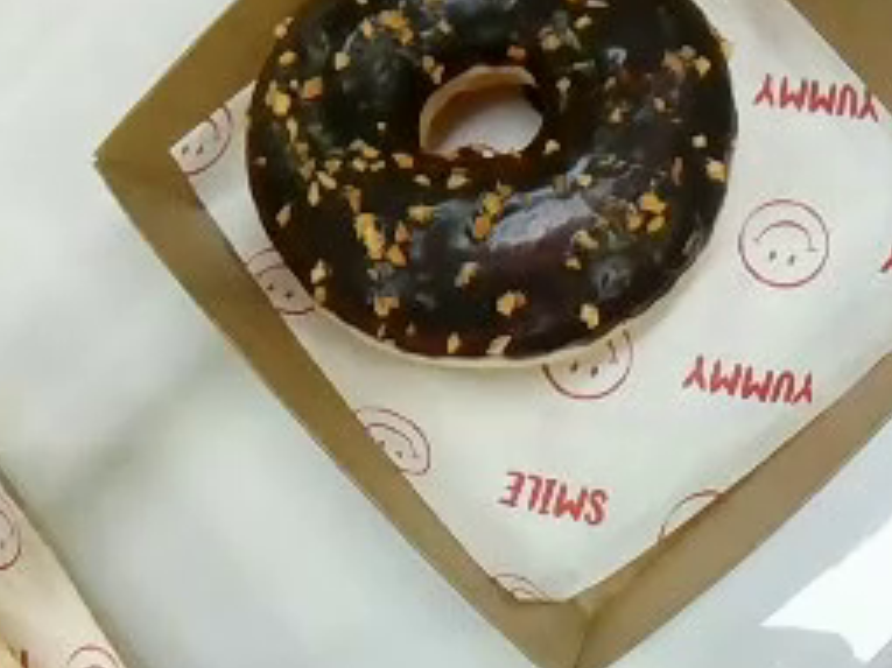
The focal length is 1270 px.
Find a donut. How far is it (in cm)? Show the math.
Location: (477, 253)
Endpoints: (246, 136), (732, 136)
Apparent size = 732 - 246 = 486 px
Real size ~ 9.1 cm
Depth = focal length * real size / apparent size = 1270 * 9.1 / 486 = 23.8 cm
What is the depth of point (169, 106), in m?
0.246
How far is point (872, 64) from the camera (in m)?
0.234
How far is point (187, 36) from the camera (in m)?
0.278
